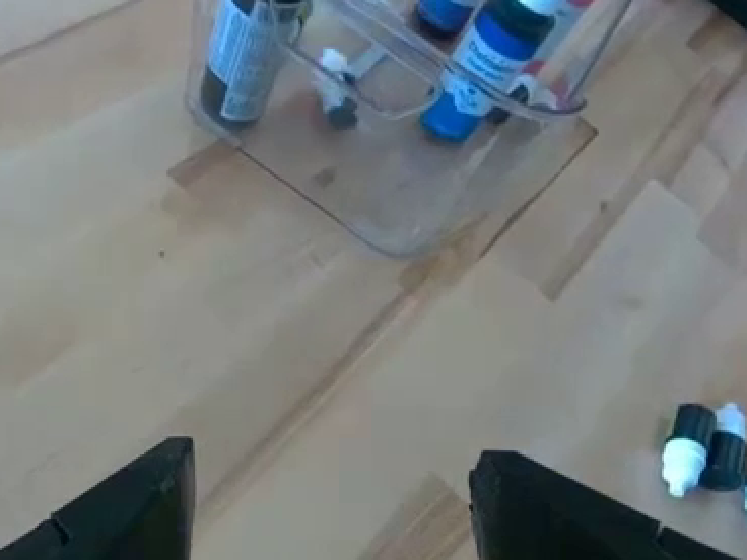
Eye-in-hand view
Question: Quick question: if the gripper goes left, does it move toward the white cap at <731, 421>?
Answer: No

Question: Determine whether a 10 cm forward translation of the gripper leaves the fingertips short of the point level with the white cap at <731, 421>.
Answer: Yes

